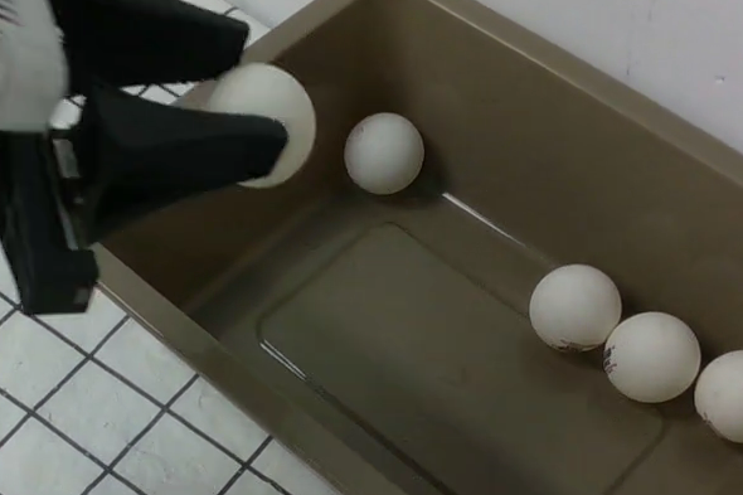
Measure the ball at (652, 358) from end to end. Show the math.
Real size ≈ 3.9 cm
Opposite edges: (605, 358), (700, 358)
Size in pixels = 700 - 605 = 95 px
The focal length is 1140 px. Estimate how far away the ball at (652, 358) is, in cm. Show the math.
Depth = focal length · real size / size in pixels = 1140 · 3.9 / 95 = 46.8 cm
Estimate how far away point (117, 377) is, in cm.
53.2
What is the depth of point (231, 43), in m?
0.381
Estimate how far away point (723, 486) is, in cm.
50.1
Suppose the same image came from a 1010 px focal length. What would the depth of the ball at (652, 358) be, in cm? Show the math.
Depth = focal length · real size / size in pixels = 1010 · 3.9 / 95 = 41.5 cm
